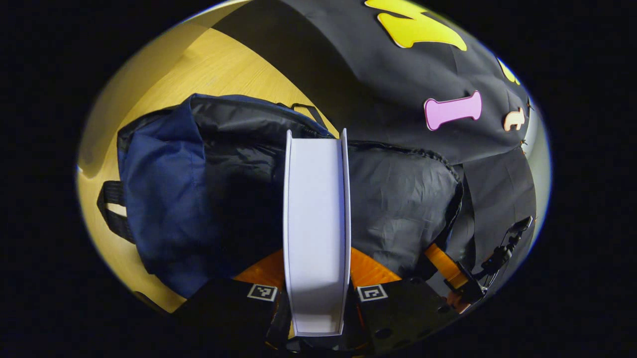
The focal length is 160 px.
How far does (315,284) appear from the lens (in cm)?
8.4

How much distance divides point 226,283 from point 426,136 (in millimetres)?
715

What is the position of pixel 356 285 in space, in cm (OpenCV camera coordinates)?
(2.4, 7.4, 7.6)

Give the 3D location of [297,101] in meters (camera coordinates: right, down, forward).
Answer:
(-0.059, -0.258, 0.394)

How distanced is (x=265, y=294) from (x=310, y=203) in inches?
2.72

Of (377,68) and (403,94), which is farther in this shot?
(403,94)

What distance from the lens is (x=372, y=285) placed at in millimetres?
68

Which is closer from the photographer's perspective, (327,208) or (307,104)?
(327,208)

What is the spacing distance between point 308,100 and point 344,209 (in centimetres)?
48.2

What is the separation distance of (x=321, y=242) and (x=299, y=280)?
1.34 inches

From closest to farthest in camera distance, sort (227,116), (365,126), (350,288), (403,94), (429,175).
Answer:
(350,288)
(227,116)
(429,175)
(403,94)
(365,126)

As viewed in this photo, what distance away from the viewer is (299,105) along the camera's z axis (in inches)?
15.73

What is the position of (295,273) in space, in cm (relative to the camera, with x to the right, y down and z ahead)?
(-1.5, 6.9, 8.6)

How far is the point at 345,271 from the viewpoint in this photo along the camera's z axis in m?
0.086

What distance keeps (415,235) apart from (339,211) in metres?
0.143

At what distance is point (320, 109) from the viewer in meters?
0.504

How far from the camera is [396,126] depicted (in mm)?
507

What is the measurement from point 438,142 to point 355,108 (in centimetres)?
40.0

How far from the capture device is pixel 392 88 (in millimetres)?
348

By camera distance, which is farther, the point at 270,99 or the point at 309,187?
the point at 270,99

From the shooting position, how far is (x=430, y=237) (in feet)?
0.536

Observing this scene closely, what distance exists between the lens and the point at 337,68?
12.37 inches

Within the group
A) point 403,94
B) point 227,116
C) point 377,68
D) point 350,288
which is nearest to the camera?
point 350,288
